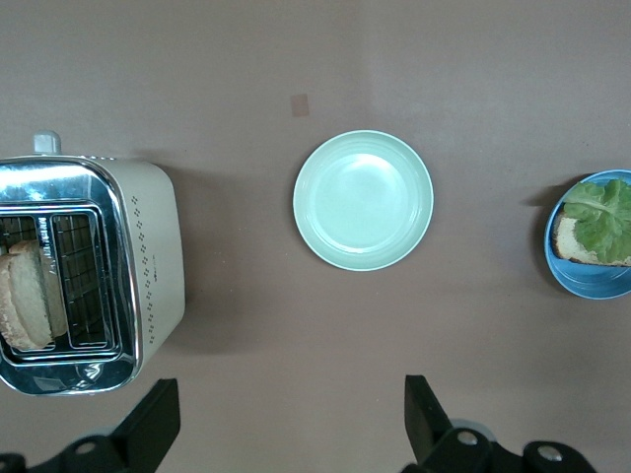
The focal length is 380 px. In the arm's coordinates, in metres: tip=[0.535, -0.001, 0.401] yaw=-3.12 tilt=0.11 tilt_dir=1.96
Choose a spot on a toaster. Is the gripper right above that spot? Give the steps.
Toaster: at (148, 256)
Where the gripper would land: (300, 233)
Error right in the picture: about -0.168 m
Error up in the picture: about 0.000 m
Picture right, in the arm's axes = (cos(yaw), sin(yaw)) = (cos(-3.12), sin(-3.12)) = (-1.000, -0.022)
Picture up, in the arm's axes = (-sin(yaw), cos(yaw)) = (0.022, -1.000)
Move = error right * picture right + error up * picture up = -0.168 * (-1.000, -0.022) + 0.000 * (0.022, -1.000) = (0.168, 0.004) m
New position = tip + move = (0.535, -0.001) + (0.168, 0.004) = (0.703, 0.003) m
Distance to move = sqrt(0.168^2 + 0.004^2) = 0.168 m
Lined up (within 0.02 m)? 0.168 >= 0.02, so no
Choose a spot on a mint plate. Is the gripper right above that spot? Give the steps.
Mint plate: at (362, 200)
Where the gripper would land: (300, 233)
Error right in the picture: about 0.091 m
Error up in the picture: about 0.043 m
Picture right, in the arm's axes = (cos(yaw), sin(yaw)) = (cos(-3.12), sin(-3.12)) = (-1.000, -0.022)
Picture up, in the arm's axes = (-sin(yaw), cos(yaw)) = (0.022, -1.000)
Move = error right * picture right + error up * picture up = 0.091 * (-1.000, -0.022) + 0.043 * (0.022, -1.000) = (-0.090, -0.045) m
New position = tip + move = (0.535, -0.001) + (-0.090, -0.045) = (0.445, -0.046) m
Distance to move = sqrt((-0.090)^2 + (-0.045)^2) = 0.101 m
Lined up (within 0.02 m)? 0.101 >= 0.02, so no
